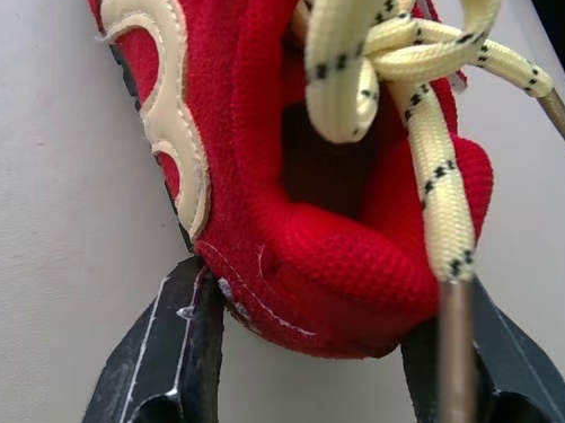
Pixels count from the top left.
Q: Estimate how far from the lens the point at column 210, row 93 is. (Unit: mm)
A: 70 mm, roughly.
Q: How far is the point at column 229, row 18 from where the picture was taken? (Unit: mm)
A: It's 65 mm away.
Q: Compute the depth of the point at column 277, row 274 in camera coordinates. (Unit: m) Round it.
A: About 0.07 m from the camera.
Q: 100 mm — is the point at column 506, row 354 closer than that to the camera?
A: yes
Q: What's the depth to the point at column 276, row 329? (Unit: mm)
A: 77 mm.
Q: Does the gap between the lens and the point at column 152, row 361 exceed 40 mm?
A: yes
